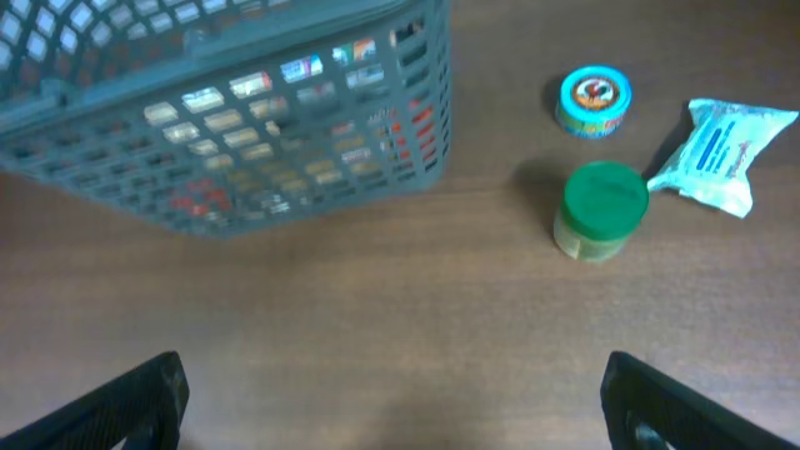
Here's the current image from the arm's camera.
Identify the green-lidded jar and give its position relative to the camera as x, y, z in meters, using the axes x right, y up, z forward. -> (0.177, 0.024, 0.339)
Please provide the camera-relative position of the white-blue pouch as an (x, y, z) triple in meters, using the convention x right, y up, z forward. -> (0.291, 0.050, 0.379)
